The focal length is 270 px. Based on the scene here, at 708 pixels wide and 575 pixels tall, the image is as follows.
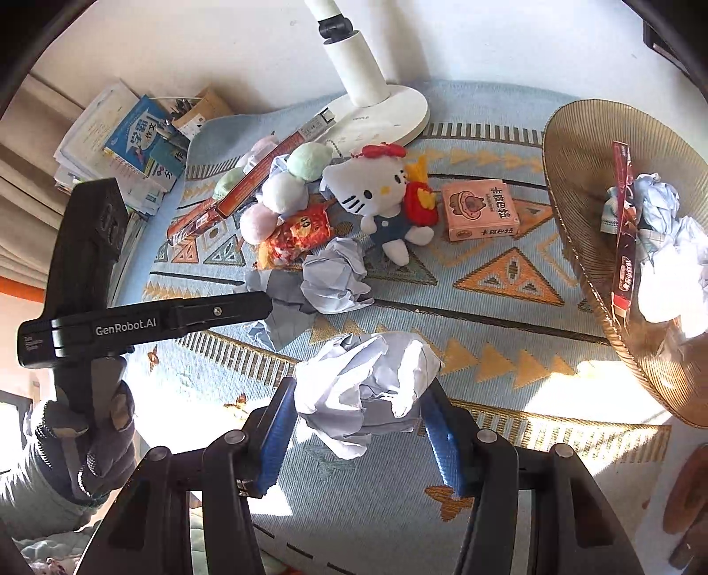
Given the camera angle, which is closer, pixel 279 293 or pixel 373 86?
pixel 279 293

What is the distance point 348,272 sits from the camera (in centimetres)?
17.5

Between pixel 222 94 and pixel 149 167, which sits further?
pixel 149 167

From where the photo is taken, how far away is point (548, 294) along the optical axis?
0.160 meters

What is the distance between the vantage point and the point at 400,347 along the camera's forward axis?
4.27 inches

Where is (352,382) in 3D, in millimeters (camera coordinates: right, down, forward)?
(-1, 27, 101)

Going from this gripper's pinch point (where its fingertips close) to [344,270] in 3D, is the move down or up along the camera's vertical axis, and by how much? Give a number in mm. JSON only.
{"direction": "up", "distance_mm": 62}

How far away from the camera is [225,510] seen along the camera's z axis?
0.152 ft

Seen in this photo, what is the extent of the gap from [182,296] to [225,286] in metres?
0.092

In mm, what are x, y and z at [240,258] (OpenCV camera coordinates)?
(-128, -59, 284)

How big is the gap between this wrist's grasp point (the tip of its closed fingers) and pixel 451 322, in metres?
0.089

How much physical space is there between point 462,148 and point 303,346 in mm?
238

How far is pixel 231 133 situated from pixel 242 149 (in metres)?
0.044

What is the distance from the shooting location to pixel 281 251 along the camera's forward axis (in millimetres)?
217

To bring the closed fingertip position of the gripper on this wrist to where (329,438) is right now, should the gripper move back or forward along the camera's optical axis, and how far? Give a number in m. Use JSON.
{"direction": "back", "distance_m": 0.024}

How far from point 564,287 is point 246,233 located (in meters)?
0.259

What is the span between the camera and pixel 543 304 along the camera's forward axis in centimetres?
16.0

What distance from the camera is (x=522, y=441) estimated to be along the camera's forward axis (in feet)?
0.461

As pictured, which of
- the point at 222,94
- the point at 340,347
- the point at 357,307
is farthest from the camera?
the point at 222,94

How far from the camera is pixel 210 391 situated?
9.75 inches

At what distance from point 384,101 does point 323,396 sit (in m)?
0.326

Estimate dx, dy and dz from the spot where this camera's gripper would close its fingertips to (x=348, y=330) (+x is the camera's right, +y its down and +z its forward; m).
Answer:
(-0.007, -0.021, 0.081)

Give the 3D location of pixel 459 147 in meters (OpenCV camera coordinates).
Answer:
(0.101, -0.159, 0.220)

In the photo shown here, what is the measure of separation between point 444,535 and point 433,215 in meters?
0.236

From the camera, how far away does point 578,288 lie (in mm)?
151

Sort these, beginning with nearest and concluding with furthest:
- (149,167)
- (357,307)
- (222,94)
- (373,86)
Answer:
(357,307), (373,86), (222,94), (149,167)

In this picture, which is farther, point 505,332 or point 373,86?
point 373,86
